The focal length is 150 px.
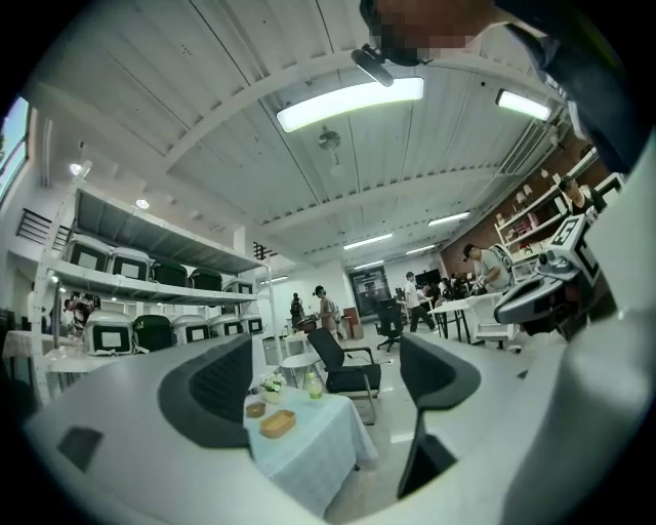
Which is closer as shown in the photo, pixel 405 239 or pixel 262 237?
pixel 262 237

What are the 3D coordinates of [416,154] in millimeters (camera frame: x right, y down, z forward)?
(1236, -1506, 1734)

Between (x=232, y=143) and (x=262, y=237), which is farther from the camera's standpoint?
(x=262, y=237)

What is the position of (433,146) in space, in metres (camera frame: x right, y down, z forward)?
(1.433, -1.585, 1.578)

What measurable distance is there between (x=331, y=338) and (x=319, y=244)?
9.525ft

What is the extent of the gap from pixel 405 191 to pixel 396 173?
330mm

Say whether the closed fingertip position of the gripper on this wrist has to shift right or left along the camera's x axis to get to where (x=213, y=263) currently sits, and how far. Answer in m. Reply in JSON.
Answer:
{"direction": "left", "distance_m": 1.274}

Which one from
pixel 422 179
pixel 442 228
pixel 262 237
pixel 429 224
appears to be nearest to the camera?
pixel 422 179

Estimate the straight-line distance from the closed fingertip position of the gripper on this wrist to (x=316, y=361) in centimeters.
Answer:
167.1

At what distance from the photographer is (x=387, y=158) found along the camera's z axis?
1.810 metres

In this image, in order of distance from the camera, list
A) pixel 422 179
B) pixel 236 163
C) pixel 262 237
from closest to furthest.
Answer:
pixel 236 163, pixel 422 179, pixel 262 237

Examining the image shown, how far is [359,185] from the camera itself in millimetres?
2268

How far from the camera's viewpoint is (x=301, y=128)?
1.271m

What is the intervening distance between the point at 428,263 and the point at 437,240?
35.77 inches

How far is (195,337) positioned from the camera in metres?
0.901

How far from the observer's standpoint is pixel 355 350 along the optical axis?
163.8 cm

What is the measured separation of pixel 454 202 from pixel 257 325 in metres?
4.714

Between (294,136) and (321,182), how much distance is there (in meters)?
0.792

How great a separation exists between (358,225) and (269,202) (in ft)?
6.800

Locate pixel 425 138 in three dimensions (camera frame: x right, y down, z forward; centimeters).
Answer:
(125.2, -157.8, 147.4)

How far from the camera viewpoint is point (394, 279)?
17.852 ft

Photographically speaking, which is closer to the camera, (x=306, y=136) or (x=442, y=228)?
(x=306, y=136)

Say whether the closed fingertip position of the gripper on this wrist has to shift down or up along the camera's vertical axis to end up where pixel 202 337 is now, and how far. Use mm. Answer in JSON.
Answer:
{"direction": "down", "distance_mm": 566}

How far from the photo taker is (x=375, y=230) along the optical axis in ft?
13.068

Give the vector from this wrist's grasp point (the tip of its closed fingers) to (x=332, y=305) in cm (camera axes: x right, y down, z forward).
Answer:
(7.8, 83.4, 296.2)

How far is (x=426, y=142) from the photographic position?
1.518 metres

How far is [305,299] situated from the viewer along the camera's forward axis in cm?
531.0
